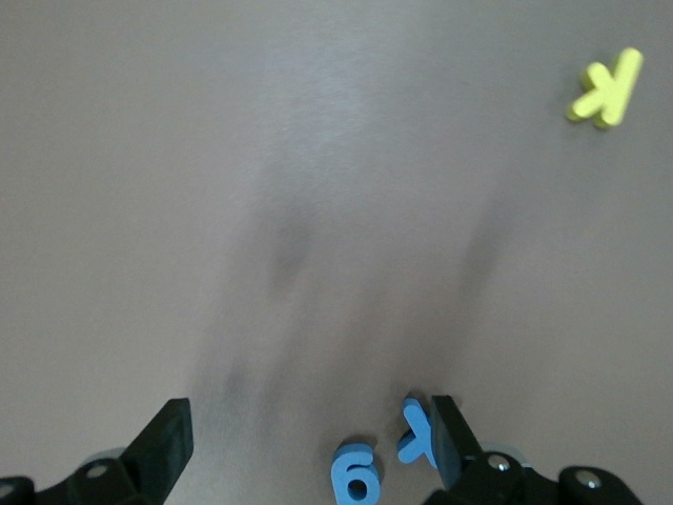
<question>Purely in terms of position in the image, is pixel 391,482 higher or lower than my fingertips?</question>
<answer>lower</answer>
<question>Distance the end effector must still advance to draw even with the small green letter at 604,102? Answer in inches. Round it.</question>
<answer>1</answer>
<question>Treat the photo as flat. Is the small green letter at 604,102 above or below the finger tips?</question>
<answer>above</answer>
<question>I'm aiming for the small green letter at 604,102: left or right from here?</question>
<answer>right</answer>
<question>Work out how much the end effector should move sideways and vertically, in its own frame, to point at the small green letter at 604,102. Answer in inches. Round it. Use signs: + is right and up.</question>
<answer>5, 5</answer>
